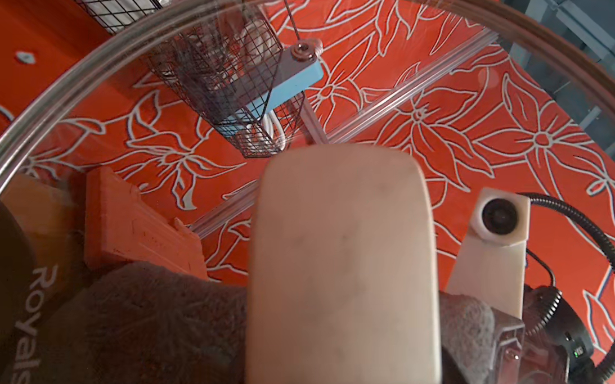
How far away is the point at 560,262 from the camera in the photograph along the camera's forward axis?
766mm

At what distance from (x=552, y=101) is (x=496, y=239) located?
0.798 meters

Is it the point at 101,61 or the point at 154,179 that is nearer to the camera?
the point at 101,61

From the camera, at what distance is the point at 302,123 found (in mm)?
825

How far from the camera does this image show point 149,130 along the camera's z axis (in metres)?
0.659

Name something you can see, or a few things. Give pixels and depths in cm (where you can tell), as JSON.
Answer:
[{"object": "cloth", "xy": [147, 350]}, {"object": "glass", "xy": [526, 104]}, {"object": "bar handle", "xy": [342, 292], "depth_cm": 7.9}]

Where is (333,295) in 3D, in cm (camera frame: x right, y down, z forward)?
(0.6, 1.9, 7.9)

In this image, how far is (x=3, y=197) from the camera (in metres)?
0.154

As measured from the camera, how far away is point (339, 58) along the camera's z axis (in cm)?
72.7

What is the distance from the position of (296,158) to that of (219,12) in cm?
9.8

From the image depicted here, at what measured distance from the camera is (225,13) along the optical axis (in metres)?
0.155

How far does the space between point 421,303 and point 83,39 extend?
1.757 feet

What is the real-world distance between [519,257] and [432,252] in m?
0.202

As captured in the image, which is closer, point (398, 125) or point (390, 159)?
point (390, 159)

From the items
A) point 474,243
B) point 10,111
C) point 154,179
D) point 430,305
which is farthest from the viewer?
point 154,179

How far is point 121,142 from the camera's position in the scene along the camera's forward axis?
2.122ft

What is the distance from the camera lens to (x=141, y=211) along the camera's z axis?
68.9cm

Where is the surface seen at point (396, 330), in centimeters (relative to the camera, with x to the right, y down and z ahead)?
(1.9, 2.6, 7.8)
